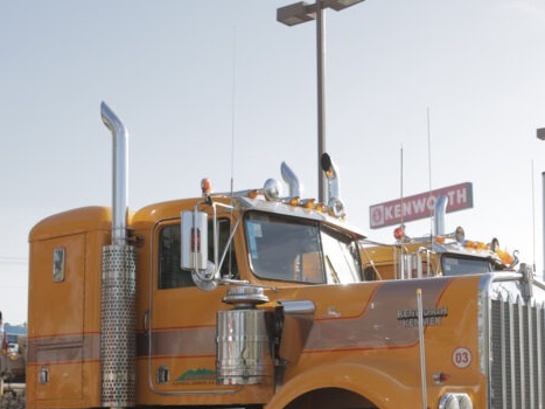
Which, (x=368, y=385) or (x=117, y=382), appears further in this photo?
(x=117, y=382)

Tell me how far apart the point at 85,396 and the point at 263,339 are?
6.99ft

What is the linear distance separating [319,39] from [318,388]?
9.78 meters

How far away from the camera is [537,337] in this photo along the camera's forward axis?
26.6 feet

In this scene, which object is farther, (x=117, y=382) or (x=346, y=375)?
(x=117, y=382)

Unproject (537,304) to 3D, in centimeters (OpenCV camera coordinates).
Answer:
(209, 78, 822)

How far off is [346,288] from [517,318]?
134cm

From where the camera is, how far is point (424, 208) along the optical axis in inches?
959

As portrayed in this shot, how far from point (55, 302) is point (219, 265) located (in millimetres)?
2097

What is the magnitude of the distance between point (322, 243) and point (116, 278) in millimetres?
1805

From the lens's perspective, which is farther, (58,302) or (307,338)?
(58,302)

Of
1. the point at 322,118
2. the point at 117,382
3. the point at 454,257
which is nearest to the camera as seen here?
the point at 117,382

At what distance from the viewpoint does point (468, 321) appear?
7.51m

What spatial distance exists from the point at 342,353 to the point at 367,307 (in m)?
0.39

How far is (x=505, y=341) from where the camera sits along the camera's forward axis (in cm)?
769

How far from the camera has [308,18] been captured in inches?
672

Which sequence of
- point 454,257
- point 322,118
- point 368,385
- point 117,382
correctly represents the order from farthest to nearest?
1. point 322,118
2. point 454,257
3. point 117,382
4. point 368,385

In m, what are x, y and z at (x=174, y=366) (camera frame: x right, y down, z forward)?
(-0.83, 1.37, 8.99)

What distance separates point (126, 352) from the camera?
9056 mm

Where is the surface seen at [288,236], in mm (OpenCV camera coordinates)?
(140, 275, 9052)

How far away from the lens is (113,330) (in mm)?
9076

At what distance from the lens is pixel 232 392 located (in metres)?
8.58

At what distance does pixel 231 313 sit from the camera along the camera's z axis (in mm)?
8170
